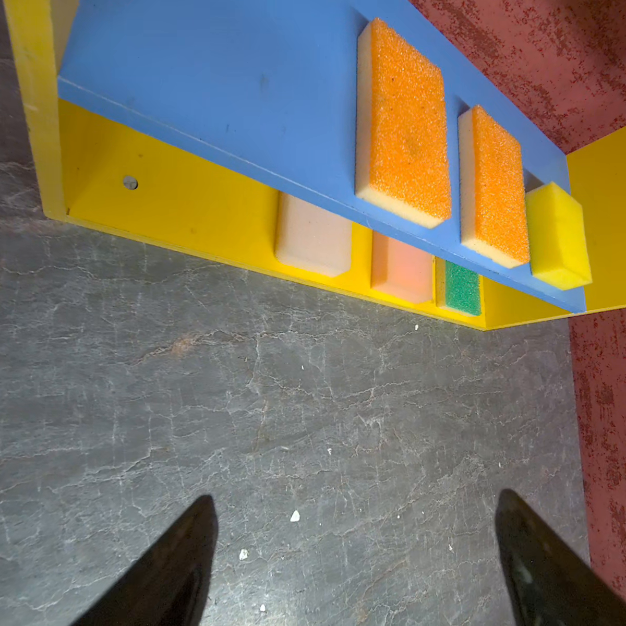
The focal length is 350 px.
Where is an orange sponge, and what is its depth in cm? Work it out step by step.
Pixel: (404, 179)
Endpoints: (403, 39), (403, 217)
Size in pixels = 217 − 39 = 178 px
Physical size ≈ 11.9 cm
Distance from the camera = focal length × physical size ÷ size in pixels = 350 × 11.9 ÷ 178 = 23.4 cm
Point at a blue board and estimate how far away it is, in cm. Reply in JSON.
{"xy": [226, 76], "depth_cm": 18.1}
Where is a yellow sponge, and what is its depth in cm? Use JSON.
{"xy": [560, 262], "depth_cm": 32.9}
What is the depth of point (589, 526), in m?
0.684
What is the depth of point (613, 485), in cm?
66.7
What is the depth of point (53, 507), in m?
0.218
